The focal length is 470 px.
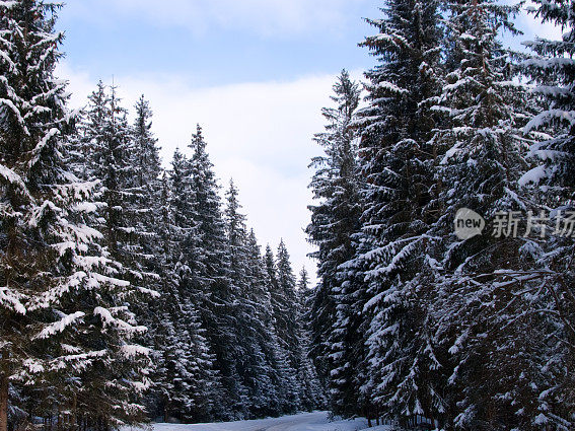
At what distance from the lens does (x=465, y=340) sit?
14.0m

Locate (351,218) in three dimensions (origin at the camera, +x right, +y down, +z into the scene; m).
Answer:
(3.61, 0.18, 26.54)

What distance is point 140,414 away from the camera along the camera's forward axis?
2003 centimetres

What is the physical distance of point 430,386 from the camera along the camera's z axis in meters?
15.4

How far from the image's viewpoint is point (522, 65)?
34.0 ft

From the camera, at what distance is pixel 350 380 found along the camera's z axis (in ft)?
83.2

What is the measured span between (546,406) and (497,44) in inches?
543

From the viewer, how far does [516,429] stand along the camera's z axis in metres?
13.4

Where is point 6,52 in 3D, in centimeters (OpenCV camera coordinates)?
(-828, -481, 1356)

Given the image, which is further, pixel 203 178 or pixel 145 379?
pixel 203 178

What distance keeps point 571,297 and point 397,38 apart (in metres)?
12.1

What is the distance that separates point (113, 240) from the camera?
19.9 m

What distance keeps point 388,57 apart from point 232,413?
32.0 m

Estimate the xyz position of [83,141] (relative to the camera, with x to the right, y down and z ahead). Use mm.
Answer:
(-9950, -3605, 22480)

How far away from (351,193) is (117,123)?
13119 mm

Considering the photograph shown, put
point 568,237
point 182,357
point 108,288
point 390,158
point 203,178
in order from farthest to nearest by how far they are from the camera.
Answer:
point 203,178 → point 182,357 → point 390,158 → point 108,288 → point 568,237

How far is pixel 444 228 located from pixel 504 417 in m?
6.13

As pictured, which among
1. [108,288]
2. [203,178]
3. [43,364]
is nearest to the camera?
[43,364]

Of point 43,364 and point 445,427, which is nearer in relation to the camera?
point 43,364

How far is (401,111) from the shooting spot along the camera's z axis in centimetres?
1908

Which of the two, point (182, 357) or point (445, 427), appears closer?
point (445, 427)

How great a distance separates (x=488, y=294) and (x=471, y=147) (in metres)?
4.44

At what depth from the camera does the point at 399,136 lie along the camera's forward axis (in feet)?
62.1
